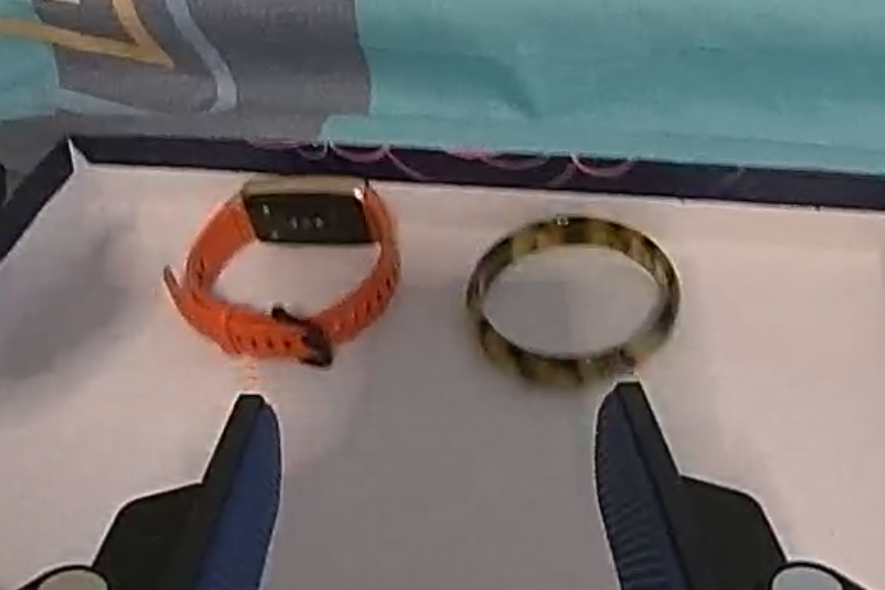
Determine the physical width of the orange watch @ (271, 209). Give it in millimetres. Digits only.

67

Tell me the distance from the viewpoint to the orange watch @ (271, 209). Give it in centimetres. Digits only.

29.5

